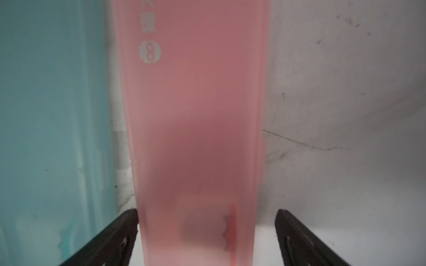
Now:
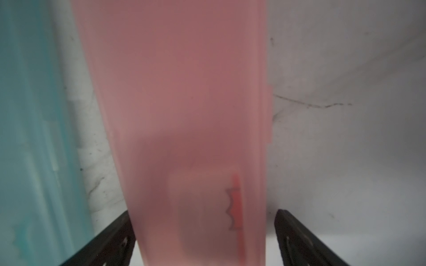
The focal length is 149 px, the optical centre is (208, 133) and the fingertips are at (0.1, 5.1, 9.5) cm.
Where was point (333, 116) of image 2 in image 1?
[334, 157]
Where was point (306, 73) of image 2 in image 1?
[311, 121]
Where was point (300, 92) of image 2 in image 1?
[306, 136]
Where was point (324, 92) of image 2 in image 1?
[325, 137]
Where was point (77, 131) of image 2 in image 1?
[117, 155]
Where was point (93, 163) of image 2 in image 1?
[126, 182]
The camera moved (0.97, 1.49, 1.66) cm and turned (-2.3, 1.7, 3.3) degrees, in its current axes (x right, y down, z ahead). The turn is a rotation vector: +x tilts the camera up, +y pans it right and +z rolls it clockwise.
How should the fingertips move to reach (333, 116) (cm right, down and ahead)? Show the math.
Match in image 1: (334, 157)
Lens distortion: small, but non-square pixels can throw off triangulation
Depth by eye ≈ 8.2 cm
Right of the camera = (x − centre x) × depth ÷ focal length = (333 − 208) × 8.2 ÷ 149 = 6.9 cm
Down from the camera = (y − centre y) × depth ÷ focal length = (116 − 133) × 8.2 ÷ 149 = -0.9 cm
Offset = (right, down, depth) − fingertips = (6.9, -0.9, 8.2) − (0.1, 5.1, 9.5) = (6.8, -6.0, -1.3) cm
Between the fingers? no
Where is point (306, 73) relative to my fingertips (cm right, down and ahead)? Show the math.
Match in image 1: (311, 121)
Lens distortion: small, but non-square pixels can throw off triangulation
Depth by eye ≈ 7.7 cm
Right of the camera ≈ 5.1 cm
Down from the camera ≈ -2.9 cm
Offset = (right, down, depth) − fingertips = (5.1, -2.9, 7.7) − (0.1, 5.1, 9.5) = (5.0, -8.0, -1.8) cm
Between the fingers? no
